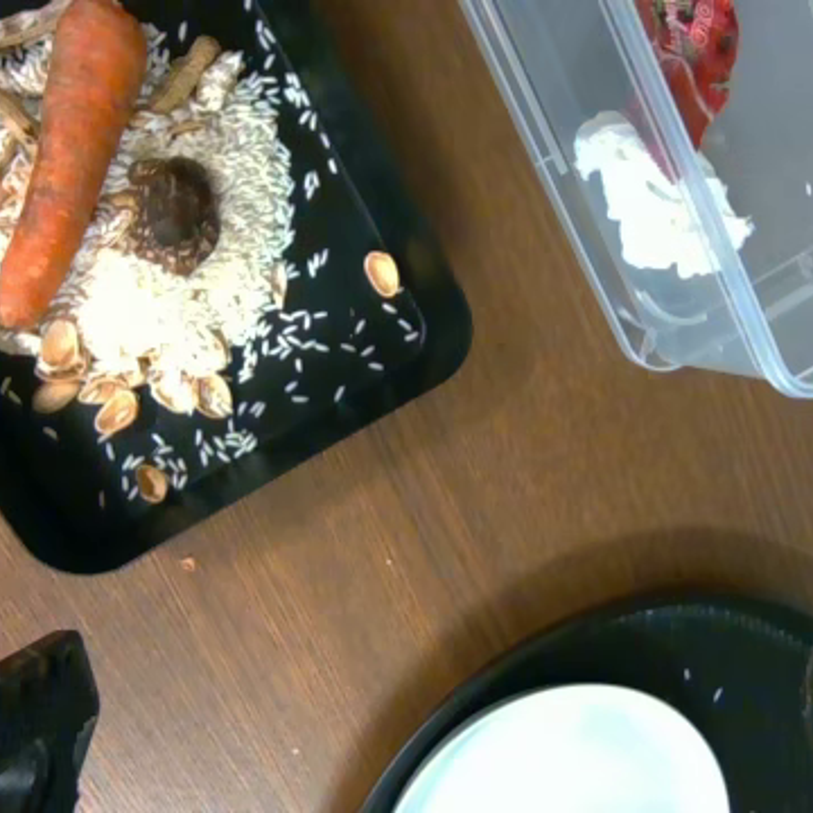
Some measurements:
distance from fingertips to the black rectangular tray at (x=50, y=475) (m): 0.254
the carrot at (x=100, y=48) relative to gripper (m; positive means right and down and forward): (-0.126, -0.073, +0.217)
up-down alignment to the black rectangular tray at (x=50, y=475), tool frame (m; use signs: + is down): +0.080
